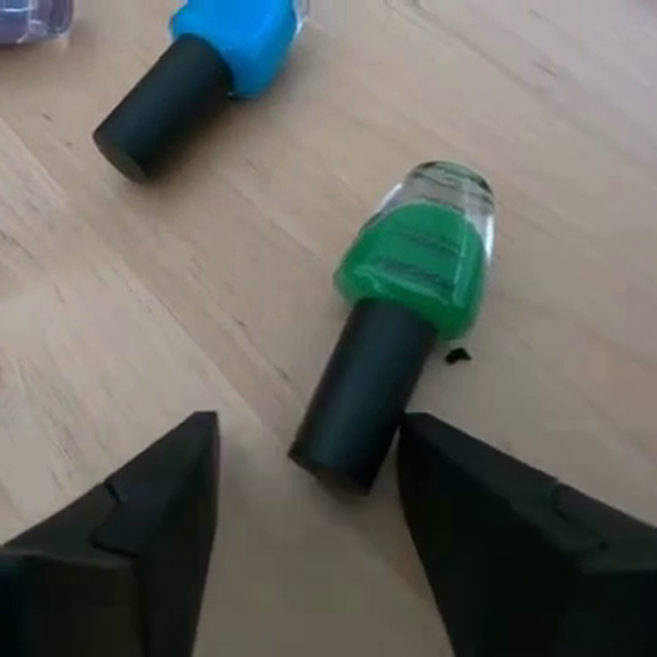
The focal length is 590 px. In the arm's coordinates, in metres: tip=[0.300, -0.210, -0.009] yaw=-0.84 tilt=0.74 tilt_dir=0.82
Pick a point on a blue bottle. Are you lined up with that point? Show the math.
Blue bottle: at (208, 53)
Spot straight below the gripper: (307, 431)
Gap right in the image ≈ -0.018 m
Gap up in the image ≈ 0.071 m
Image right, in the arm's axes = (cos(yaw), sin(yaw)) = (cos(-0.84), sin(-0.84)) = (0.667, -0.745)
Image up, in the arm's axes = (-sin(yaw), cos(yaw)) = (0.745, 0.667)
Move = gap right × image right + gap up × image up = -0.018 × (0.667, -0.745) + 0.071 × (0.745, 0.667) = (0.041, 0.061) m
New position = tip + move = (0.300, -0.210) + (0.041, 0.061) = (0.341, -0.149) m
Length of the move = √(0.041² + 0.061²) = 0.073 m
Lined up (within 0.02 m)? 0.073 ≥ 0.02, so no
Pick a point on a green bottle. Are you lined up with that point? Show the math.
Green bottle: at (411, 256)
Spot straight below the gripper: (307, 431)
Gap right in the image ≈ 0.016 m
Gap up in the image ≈ 0.023 m
Image right, in the arm's axes = (cos(yaw), sin(yaw)) = (cos(-0.84), sin(-0.84)) = (0.667, -0.745)
Image up, in the arm's axes = (-sin(yaw), cos(yaw)) = (0.745, 0.667)
Move = gap right × image right + gap up × image up = 0.016 × (0.667, -0.745) + 0.023 × (0.745, 0.667) = (0.028, 0.003) m
New position = tip + move = (0.300, -0.210) + (0.028, 0.003) = (0.328, -0.207) m
Length of the move = √(0.028² + 0.003²) = 0.028 m
Lined up (within 0.02 m)? 0.028 ≥ 0.02, so no
